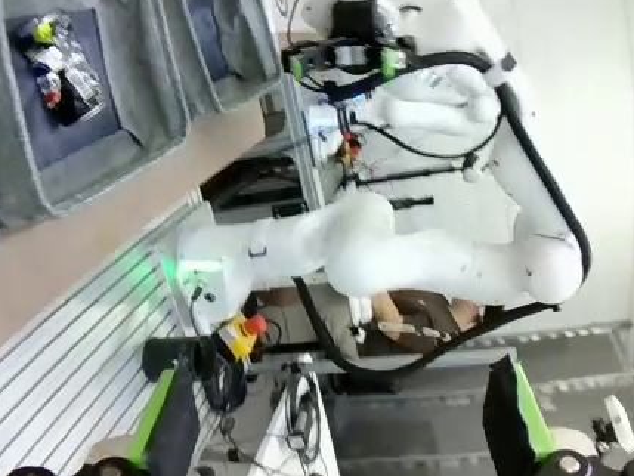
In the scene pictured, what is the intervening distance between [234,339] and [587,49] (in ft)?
10.536

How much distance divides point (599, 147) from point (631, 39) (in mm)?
794

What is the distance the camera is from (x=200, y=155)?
819mm

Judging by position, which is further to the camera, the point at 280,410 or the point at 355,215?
the point at 280,410

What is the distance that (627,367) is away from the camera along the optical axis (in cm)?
351.4

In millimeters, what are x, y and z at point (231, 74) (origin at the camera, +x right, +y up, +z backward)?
(-154, 294, -926)

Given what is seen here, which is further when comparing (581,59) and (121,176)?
(581,59)

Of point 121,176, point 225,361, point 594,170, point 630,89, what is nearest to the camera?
point 121,176

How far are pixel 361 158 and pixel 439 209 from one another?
1.098 meters

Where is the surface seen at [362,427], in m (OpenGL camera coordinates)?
(0.330, -1.356, -3.665)

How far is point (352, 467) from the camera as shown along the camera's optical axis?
3345 mm

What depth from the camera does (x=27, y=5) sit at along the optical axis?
17.42 inches

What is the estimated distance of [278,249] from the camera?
0.931m

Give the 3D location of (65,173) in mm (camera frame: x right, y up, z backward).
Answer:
(-257, 66, -506)

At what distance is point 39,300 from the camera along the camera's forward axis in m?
0.461

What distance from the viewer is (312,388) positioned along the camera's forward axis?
1345 millimetres

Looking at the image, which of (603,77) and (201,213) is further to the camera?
(603,77)

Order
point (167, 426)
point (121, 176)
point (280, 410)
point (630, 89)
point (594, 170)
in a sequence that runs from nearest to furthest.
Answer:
1. point (167, 426)
2. point (121, 176)
3. point (280, 410)
4. point (630, 89)
5. point (594, 170)

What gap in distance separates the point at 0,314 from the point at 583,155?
369.3 centimetres

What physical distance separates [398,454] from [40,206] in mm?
3440

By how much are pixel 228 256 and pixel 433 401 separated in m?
3.184

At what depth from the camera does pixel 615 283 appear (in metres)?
3.604

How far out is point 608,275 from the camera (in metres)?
3.606
